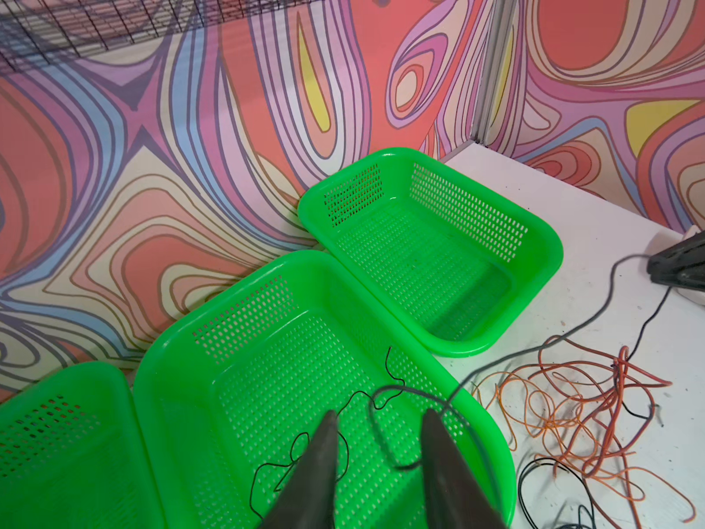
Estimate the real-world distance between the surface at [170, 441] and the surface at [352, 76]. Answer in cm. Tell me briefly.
As the crow flies, the surface at [170, 441] to the surface at [352, 76] is 51.1 cm.

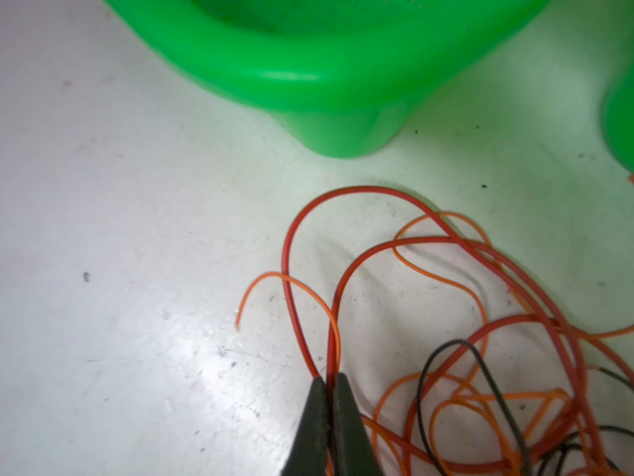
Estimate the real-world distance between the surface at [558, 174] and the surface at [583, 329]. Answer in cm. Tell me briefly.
As the crow flies, the surface at [558, 174] to the surface at [583, 329] is 7.3 cm.

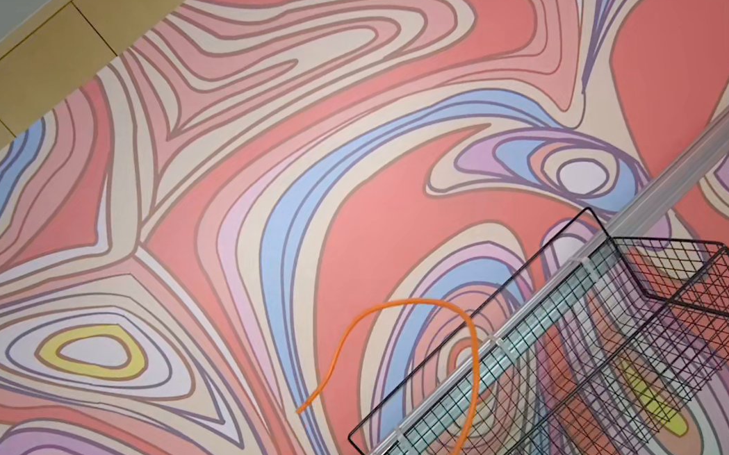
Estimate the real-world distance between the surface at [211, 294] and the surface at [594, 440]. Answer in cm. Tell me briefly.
As the crow flies, the surface at [211, 294] to the surface at [594, 440] is 50.5 cm.

